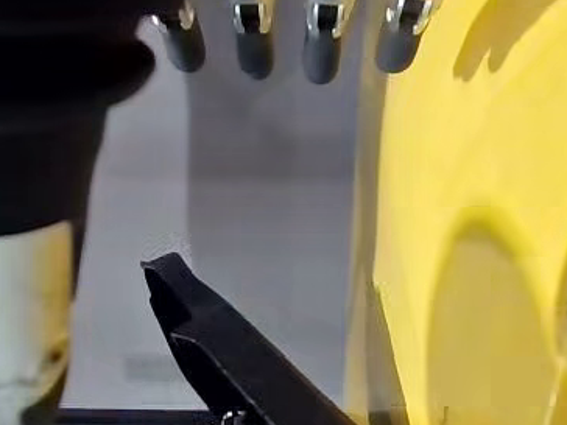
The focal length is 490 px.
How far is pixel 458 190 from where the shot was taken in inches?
7.70

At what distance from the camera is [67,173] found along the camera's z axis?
62 mm

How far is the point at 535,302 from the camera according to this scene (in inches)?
5.17

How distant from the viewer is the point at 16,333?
70mm

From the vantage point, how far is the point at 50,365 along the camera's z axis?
7.6 centimetres

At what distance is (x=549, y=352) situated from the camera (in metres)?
0.124

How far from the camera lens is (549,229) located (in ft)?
0.411

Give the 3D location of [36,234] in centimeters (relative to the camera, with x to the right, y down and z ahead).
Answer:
(-3.2, 0.3, 6.3)

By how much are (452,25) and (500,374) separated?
14.0 centimetres

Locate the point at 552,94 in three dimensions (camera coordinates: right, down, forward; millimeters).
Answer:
(67, -29, 124)

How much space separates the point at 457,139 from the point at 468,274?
0.055 m

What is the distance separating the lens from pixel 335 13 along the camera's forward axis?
0.454ft

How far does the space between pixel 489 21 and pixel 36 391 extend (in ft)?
0.551

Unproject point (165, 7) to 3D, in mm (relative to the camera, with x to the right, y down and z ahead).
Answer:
(-15, -27, 63)

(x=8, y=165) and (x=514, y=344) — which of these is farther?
(x=514, y=344)

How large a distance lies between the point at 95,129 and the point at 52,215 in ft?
0.041

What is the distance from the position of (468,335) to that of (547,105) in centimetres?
9.0

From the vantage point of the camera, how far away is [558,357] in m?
0.118

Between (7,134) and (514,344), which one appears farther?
(514,344)

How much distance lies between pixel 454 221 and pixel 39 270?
17.0cm
